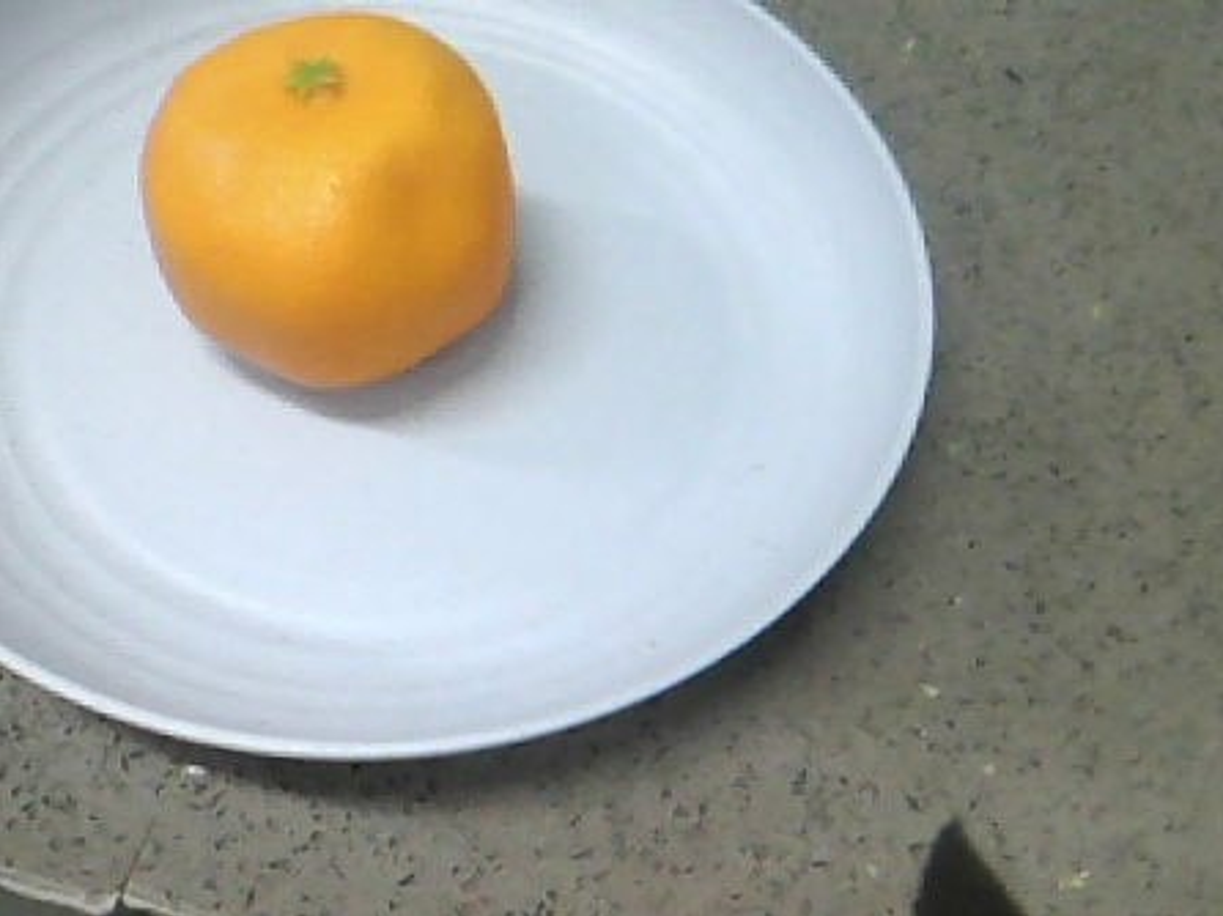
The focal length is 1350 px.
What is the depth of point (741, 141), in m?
0.32
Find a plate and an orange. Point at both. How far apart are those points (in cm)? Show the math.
Plate: at (478, 549), depth ≈ 27.6 cm
Orange: at (324, 165), depth ≈ 24.8 cm
Offset in the image plane ≈ 7.4 cm
Depth offset = 27.6 - 24.8 = 2.8 cm
Total distance = √(offset in the image plane² + depth offset²) = √(7.4² + 2.8²) = 7.9 cm
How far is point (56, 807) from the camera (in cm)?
25.1
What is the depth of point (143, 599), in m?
0.27
